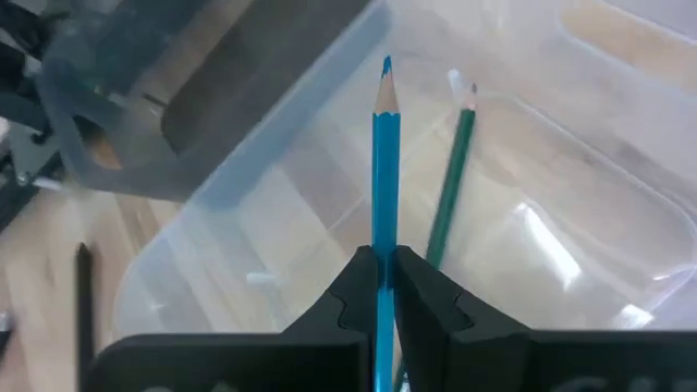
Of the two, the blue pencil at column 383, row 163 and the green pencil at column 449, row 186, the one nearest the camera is the blue pencil.
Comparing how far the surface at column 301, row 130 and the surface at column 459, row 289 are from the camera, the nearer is the surface at column 459, row 289.
